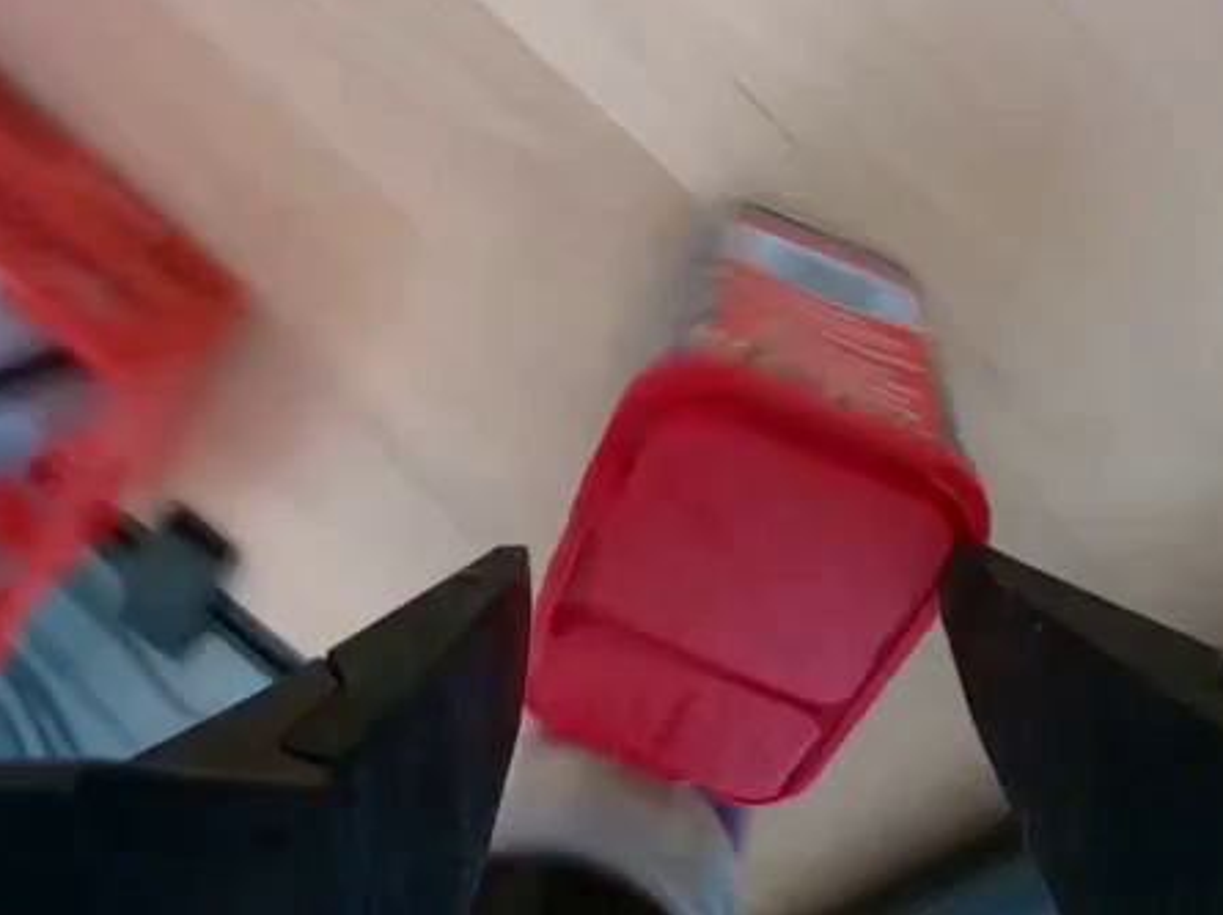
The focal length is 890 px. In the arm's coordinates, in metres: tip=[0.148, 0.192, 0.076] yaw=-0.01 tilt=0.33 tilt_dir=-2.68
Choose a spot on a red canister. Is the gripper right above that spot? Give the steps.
Red canister: at (759, 575)
Where the gripper would land: (736, 579)
Error right in the picture ≈ 0.003 m
Error up in the picture ≈ 0.001 m
Picture right, in the arm's axes = (cos(yaw), sin(yaw)) = (cos(-0.01), sin(-0.01)) = (1.000, -0.010)
Picture up, in the arm's axes = (-sin(yaw), cos(yaw)) = (0.010, 1.000)
Move = error right * picture right + error up * picture up = 0.003 * (1.000, -0.010) + 0.001 * (0.010, 1.000) = (0.003, 0.001) m
Target = tip + move = (0.148, 0.192) + (0.003, 0.001) = (0.151, 0.193) m
Length of the move = sqrt(0.003^2 + 0.001^2) = 0.003 m
Lined up (within 0.02 m)? 0.003 < 0.02, so yes
